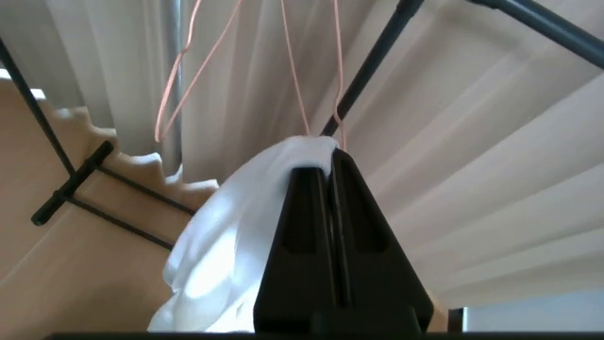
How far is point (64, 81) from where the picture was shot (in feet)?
3.872

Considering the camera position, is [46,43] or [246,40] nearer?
[246,40]

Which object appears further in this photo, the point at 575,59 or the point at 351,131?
the point at 351,131

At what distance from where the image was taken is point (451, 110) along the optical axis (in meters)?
0.649

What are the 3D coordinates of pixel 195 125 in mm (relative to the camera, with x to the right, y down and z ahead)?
(-341, -151, 999)

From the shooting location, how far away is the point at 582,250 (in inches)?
33.77

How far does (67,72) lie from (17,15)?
230 millimetres

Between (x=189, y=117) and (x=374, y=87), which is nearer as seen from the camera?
(x=374, y=87)

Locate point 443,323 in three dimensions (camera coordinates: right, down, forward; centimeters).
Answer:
(65.8, 70.2, 141.2)

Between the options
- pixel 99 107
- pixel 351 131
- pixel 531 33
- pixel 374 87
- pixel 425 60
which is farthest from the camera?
pixel 99 107

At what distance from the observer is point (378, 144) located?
0.828 m

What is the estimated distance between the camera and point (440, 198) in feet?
2.909

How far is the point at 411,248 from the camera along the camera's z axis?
1.172m

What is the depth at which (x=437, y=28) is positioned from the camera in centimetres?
56.8

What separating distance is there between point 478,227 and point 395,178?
29.4 centimetres

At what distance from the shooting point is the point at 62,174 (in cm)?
122.5

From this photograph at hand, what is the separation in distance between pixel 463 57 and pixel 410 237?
72.0 centimetres

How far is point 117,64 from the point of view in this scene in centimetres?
90.4

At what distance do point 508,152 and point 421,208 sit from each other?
324 millimetres

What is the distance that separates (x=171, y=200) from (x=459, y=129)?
3.640 ft

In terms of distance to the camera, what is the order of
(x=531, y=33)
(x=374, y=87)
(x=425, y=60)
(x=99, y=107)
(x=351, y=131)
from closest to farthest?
(x=531, y=33)
(x=425, y=60)
(x=374, y=87)
(x=351, y=131)
(x=99, y=107)

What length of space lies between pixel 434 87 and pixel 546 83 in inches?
7.33

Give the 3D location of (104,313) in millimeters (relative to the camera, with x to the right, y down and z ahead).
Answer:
(-676, 487, 1048)
